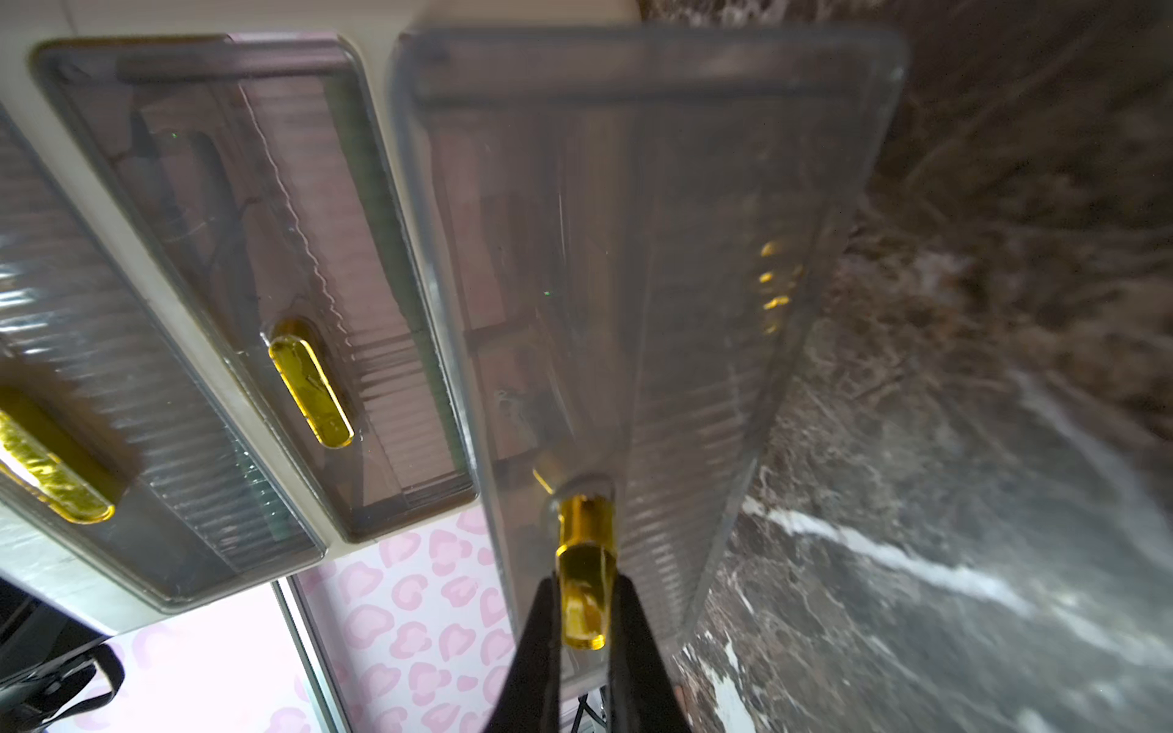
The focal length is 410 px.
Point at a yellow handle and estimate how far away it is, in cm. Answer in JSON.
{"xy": [291, 344], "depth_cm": 13.4}
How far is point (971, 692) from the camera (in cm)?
8.9
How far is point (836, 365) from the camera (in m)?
0.100
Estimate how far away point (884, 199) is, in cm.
8.1
